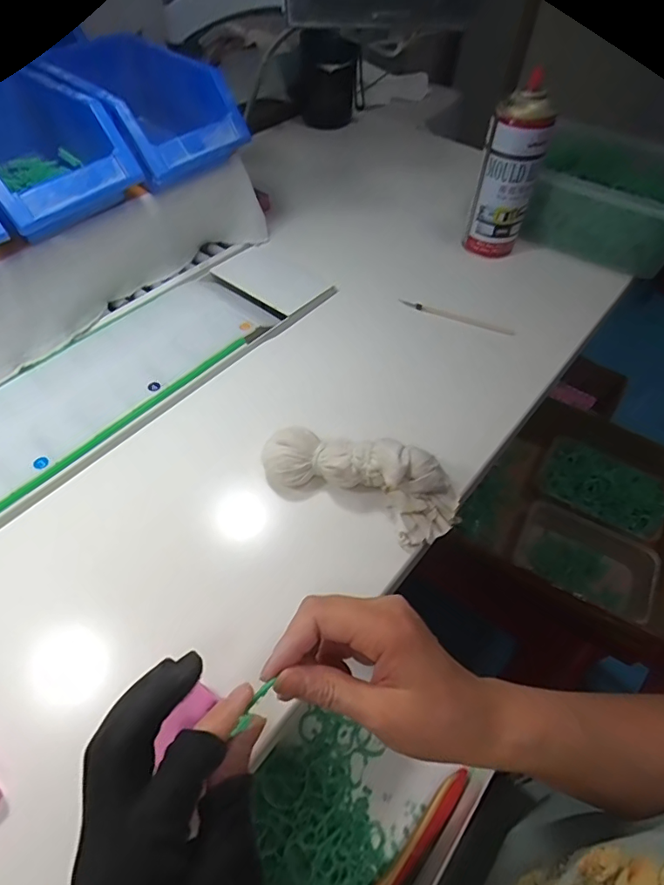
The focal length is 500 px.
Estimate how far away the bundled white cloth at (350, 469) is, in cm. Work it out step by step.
Endpoints: (269, 438), (456, 523)
Actual size ≈ 16.2 cm
Apparent size = sqrt((456 - 269)^2 + (523 - 438)^2) = 205 px
Distance from the camera = focal length * actual size / apparent size = 500 * 16.2 / 205 = 39.5 cm
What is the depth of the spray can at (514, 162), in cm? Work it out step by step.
Endpoints: (539, 67), (479, 256)
Actual size ≈ 22.7 cm
Apparent size = sqrt((539 - 479)^2 + (256 - 67)^2) = 198 px
Distance from the camera = focal length * actual size / apparent size = 500 * 22.7 / 198 = 57.3 cm
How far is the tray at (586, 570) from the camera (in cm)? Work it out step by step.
Endpoints: (521, 531), (655, 591)
Actual size ≈ 19.2 cm
Apparent size = sqrt((655 - 521)^2 + (591 - 531)^2) = 147 px
Distance from the camera = focal length * actual size / apparent size = 500 * 19.2 / 147 = 65.3 cm
